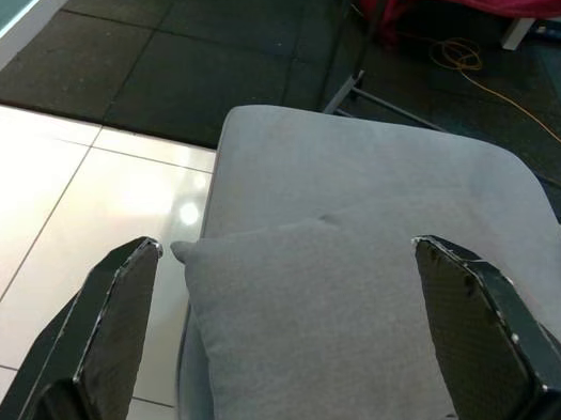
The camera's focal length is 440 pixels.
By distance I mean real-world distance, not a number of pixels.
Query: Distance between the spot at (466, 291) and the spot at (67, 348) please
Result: roughly 0.074 m
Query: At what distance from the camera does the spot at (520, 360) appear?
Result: roughly 0.072 m
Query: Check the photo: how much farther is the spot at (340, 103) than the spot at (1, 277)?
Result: roughly 0.258 m
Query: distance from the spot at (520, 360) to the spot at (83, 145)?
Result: roughly 1.130 m
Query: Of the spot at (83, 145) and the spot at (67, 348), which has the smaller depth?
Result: the spot at (67, 348)
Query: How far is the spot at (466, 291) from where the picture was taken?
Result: roughly 0.088 m
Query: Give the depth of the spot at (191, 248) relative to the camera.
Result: roughly 0.461 m
